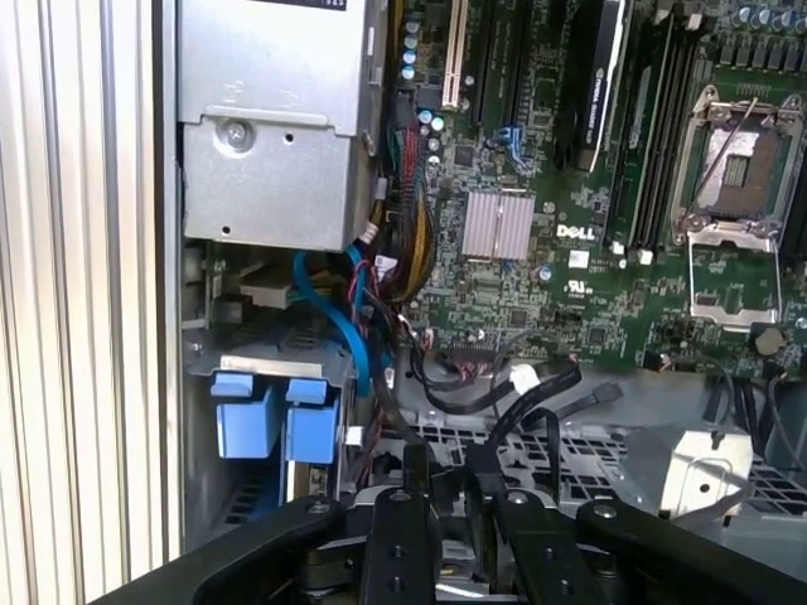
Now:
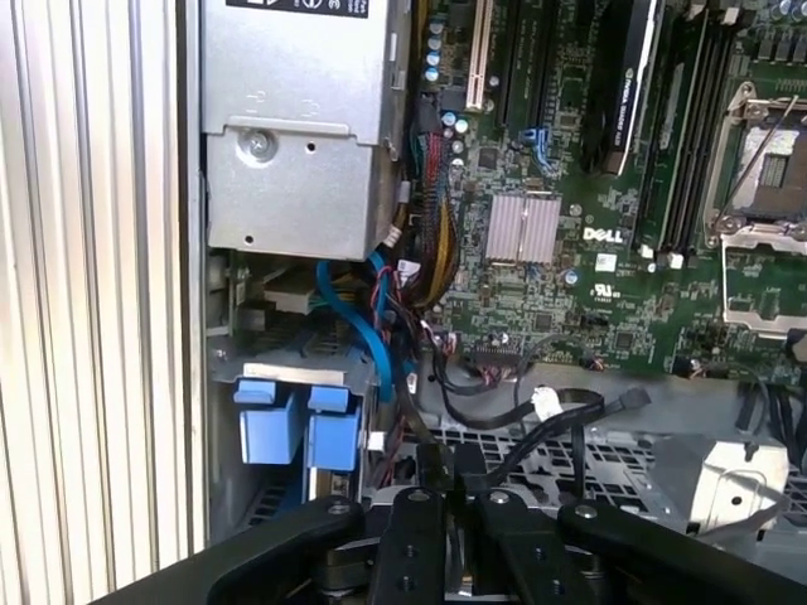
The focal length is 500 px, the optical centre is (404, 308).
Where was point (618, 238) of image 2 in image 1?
[590, 235]
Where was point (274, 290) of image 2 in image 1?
[250, 285]
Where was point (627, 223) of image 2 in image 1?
[598, 221]
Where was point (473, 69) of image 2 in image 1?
[449, 68]
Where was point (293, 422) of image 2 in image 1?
[270, 416]
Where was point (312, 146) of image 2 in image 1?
[290, 137]
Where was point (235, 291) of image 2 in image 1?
[211, 284]
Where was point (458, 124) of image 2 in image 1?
[434, 122]
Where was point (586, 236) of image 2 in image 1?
[560, 233]
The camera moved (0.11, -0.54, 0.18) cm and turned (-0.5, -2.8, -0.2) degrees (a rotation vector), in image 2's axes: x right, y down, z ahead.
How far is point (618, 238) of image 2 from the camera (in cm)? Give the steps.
Same point in image 1: (590, 235)
Lens distortion: small
Without the rotation = (590, 235) rotated by (0.5, 2.8, 0.2) degrees = (619, 230)
Shift in y = 230 - 238 = -8 px, too small to triangulate
Estimated depth ≈ 32.9 cm
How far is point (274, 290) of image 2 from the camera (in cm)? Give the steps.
Same point in image 1: (250, 285)
Lens distortion: small
Without the rotation = (250, 285) rotated by (0.5, 2.8, 0.2) degrees = (276, 280)
Shift in y = 280 - 290 = -10 px
Pixels from centre = 280 - 308 = -28 px
Depth = (focal length × move down - pixels from centre × move ahead) / shift = (500 × (-0.54) - (-28) × 0.18) / (-10) = (-270 - (-5.04)) / (-10) = -264.96 / (-10) = 26.5 cm
